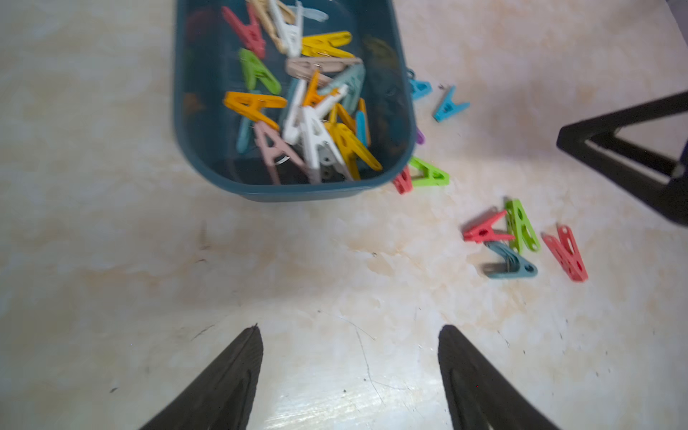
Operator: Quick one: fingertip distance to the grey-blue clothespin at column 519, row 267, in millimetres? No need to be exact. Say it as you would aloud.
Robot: two hundred twenty-six millimetres
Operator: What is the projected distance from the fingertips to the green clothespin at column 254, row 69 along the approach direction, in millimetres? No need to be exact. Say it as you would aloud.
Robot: one hundred eighty-five millimetres
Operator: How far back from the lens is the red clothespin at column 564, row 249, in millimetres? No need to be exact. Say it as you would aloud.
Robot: two hundred sixty-seven millimetres
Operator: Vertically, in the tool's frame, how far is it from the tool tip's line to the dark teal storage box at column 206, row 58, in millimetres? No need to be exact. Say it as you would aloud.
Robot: one hundred millimetres up
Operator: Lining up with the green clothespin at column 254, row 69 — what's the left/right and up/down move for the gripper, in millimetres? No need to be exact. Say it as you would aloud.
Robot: eighty-two millimetres to the left; ninety-five millimetres up
